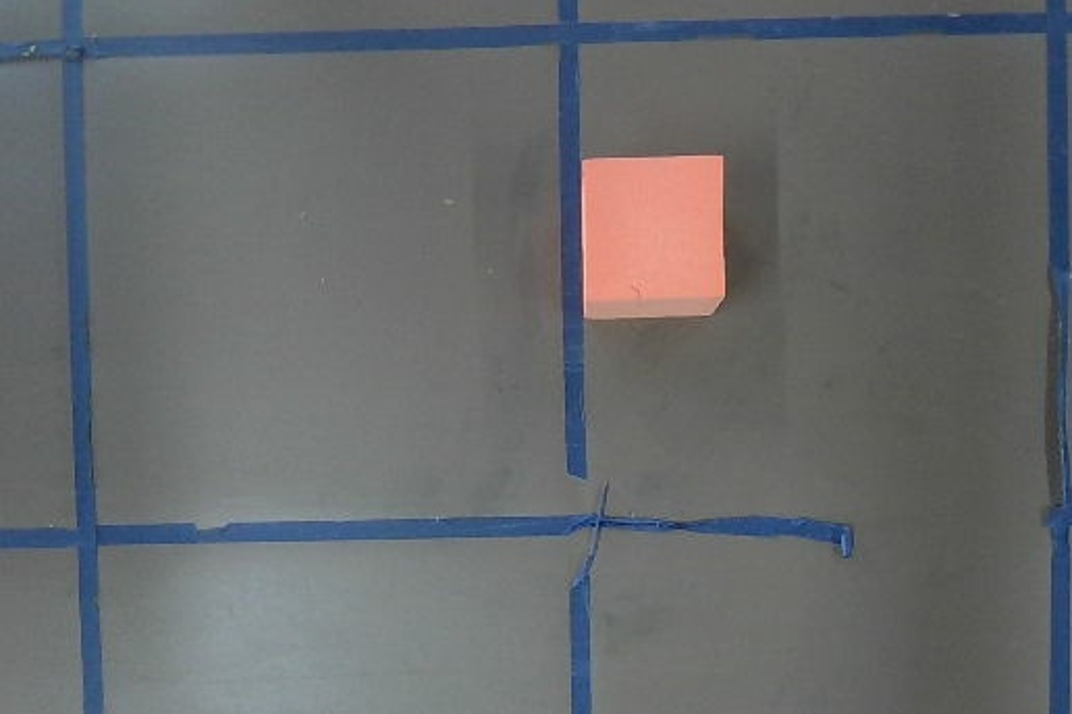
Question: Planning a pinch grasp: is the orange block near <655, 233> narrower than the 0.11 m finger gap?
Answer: Yep.

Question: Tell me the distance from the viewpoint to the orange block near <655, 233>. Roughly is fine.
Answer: 41 cm.

